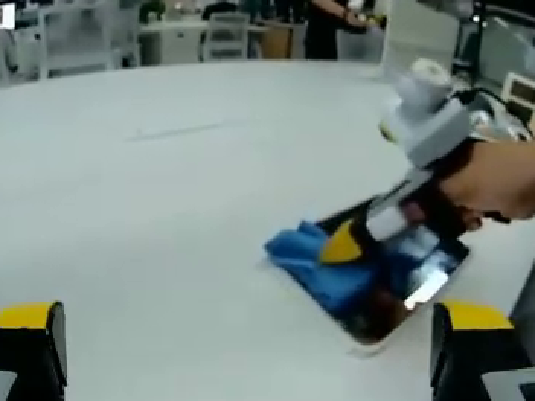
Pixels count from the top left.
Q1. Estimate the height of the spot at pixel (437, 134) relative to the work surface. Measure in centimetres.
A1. about 16.5 cm

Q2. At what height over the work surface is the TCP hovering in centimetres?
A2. about 13.4 cm

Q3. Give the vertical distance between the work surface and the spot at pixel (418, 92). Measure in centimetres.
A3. about 19.1 cm

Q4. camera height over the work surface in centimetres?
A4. about 23.6 cm

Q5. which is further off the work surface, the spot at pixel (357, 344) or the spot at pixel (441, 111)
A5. the spot at pixel (441, 111)

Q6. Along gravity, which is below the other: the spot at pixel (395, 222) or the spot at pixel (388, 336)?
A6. the spot at pixel (388, 336)

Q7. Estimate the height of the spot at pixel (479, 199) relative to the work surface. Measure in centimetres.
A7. about 13.0 cm

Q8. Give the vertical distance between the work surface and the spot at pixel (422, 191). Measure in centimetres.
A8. about 12.0 cm

